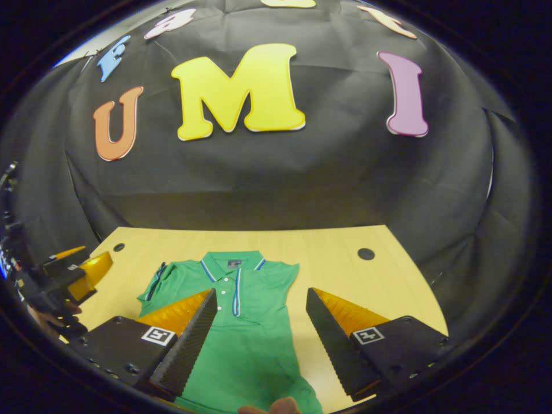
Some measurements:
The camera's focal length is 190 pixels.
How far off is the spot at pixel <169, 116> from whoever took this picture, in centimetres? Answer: 39.7 cm
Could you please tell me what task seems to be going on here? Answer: A gripper seems to be about to handle or fold a shirt.
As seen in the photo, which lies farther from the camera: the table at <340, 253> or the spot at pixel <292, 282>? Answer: the table at <340, 253>
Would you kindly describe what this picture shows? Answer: A fisheye view shows black and orange gripper jaws over a green polo shirt lying flat, with colourful letters on a dark backdrop behind it and another gripper partly visible at the left.
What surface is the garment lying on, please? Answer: A light wood-coloured table
